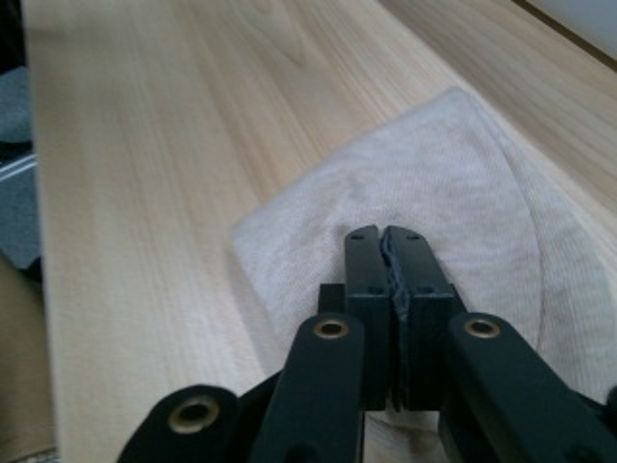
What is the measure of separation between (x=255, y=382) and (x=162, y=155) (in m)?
0.105

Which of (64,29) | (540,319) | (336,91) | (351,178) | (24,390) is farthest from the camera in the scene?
(64,29)

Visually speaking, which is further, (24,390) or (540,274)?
(24,390)

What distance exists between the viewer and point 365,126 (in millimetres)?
162

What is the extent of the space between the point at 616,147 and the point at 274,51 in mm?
148

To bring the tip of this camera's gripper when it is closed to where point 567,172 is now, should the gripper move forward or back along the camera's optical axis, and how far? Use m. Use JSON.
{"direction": "forward", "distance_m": 0.020}

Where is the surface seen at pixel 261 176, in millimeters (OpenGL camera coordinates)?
(-17, 21, -161)

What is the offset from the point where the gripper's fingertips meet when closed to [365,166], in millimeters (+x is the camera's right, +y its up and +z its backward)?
(-3, 24, -4)

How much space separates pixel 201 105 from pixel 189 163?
0.033 meters

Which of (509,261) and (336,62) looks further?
(336,62)

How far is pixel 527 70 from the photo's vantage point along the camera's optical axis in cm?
15.7

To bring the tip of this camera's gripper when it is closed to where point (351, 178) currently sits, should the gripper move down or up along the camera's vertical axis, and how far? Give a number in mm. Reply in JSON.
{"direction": "up", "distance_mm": 21}

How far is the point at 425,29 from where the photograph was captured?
0.182m

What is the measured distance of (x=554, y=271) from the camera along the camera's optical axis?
96 mm

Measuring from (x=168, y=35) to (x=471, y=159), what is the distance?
18.3 centimetres

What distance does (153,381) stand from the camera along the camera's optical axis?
0.428 feet

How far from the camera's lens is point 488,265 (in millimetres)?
96

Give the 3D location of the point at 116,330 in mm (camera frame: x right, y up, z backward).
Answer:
(-62, -32, -142)

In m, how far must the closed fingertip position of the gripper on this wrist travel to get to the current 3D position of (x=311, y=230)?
0.020

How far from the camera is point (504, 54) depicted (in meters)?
0.163

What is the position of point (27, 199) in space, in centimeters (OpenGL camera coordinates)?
(-72.0, 8.2, -114.5)

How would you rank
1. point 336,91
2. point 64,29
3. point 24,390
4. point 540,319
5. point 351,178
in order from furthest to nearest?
point 64,29 > point 336,91 > point 24,390 > point 351,178 > point 540,319

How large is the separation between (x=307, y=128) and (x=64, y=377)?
0.120 meters

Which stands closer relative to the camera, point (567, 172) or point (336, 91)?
point (567, 172)

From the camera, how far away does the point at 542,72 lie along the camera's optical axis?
15.4cm

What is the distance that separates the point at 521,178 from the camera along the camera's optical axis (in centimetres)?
11.4

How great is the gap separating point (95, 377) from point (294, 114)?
0.385 ft
